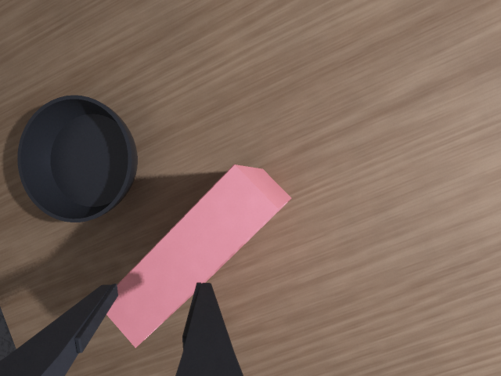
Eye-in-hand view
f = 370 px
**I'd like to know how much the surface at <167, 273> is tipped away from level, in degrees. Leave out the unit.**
0

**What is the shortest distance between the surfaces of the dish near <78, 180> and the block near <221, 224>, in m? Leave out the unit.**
0.05

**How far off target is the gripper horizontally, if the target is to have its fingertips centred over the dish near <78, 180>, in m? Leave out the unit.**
0.12

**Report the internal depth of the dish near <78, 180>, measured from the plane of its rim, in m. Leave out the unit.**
0.02

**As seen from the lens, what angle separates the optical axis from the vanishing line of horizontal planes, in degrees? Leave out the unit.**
80

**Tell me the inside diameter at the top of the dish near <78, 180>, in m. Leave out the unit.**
0.08

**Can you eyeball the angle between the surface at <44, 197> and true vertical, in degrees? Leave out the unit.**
14

